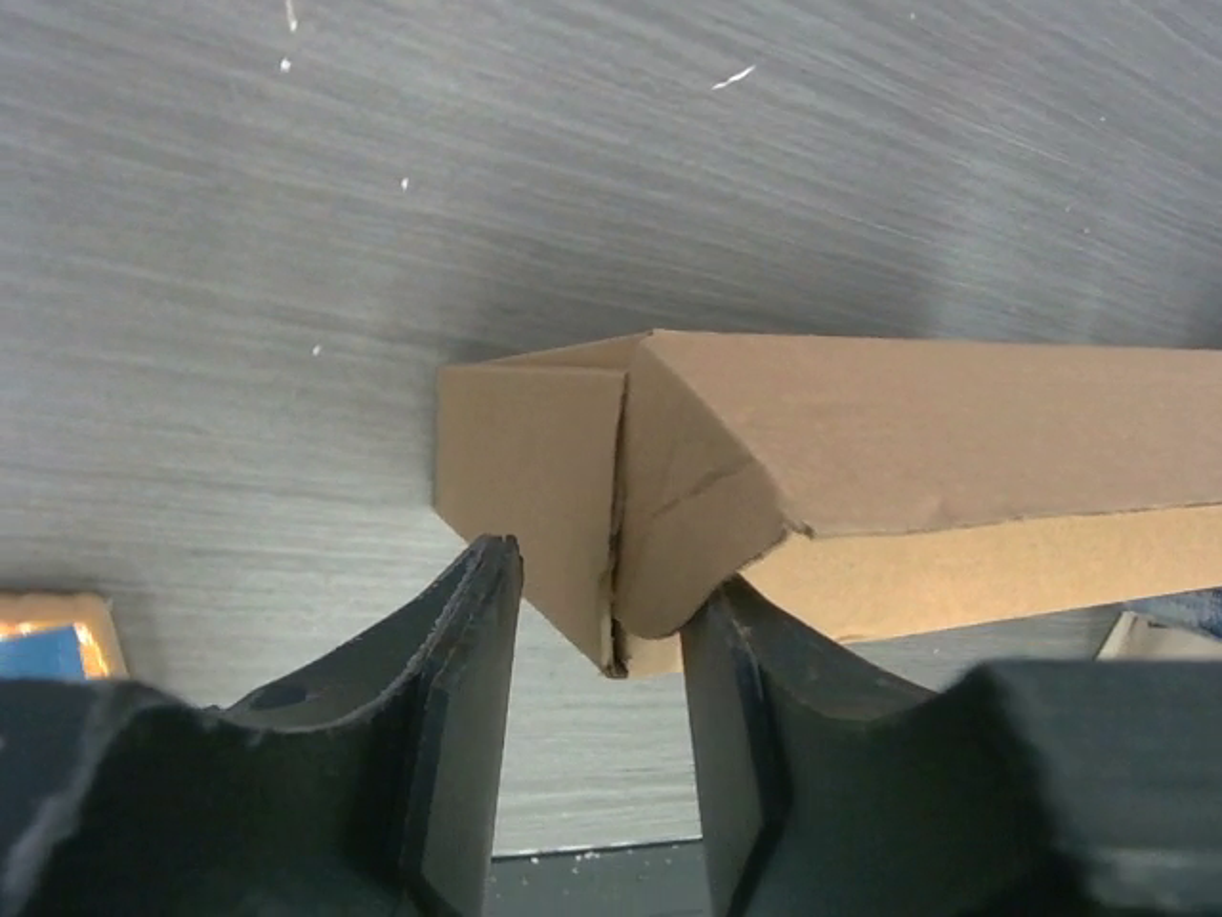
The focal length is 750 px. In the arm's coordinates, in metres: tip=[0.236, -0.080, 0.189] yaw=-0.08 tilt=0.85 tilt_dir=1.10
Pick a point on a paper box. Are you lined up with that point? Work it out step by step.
Paper box: at (898, 488)
Where the gripper would land if it went straight down: (567, 538)
Gap right in the image ≈ 0.033 m
Gap up in the image ≈ 0.018 m
Image right, in the arm's axes = (cos(yaw), sin(yaw)) = (cos(-0.08), sin(-0.08)) = (0.997, -0.080)
Image up, in the arm's axes = (-sin(yaw), cos(yaw)) = (0.080, 0.997)
Move = gap right × image right + gap up × image up = 0.033 × (0.997, -0.080) + 0.018 × (0.080, 0.997) = (0.034, 0.015) m
Target = tip + move = (0.236, -0.080) + (0.034, 0.015) = (0.270, -0.065) m
Length of the move = √(0.034² + 0.015²) = 0.037 m
Lined up (within 0.02 m)? 0.037 ≥ 0.02, so no
